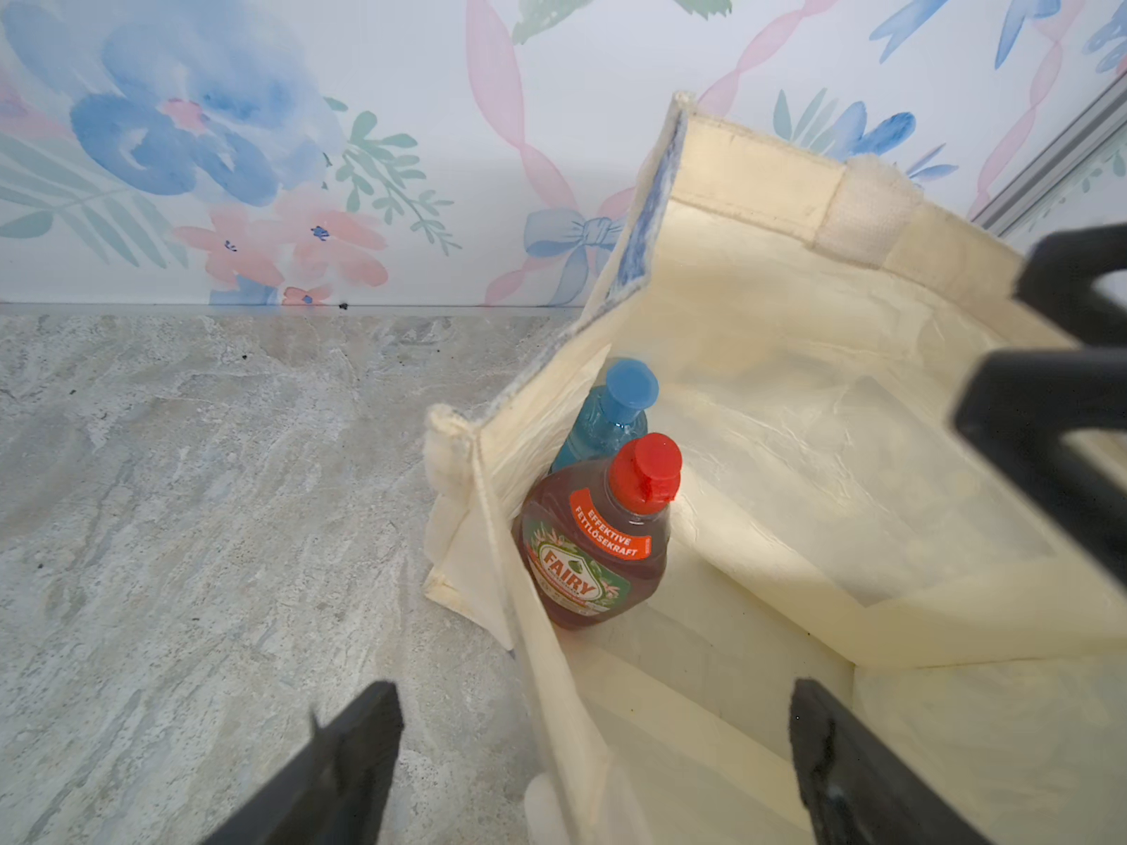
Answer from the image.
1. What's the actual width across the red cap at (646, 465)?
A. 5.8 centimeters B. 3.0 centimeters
B
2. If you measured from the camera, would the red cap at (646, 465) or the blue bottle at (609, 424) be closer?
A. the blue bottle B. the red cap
B
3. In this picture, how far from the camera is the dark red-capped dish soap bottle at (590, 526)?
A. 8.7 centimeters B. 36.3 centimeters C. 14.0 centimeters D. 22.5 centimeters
D
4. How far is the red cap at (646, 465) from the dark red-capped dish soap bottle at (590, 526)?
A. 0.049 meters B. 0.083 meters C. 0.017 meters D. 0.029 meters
A
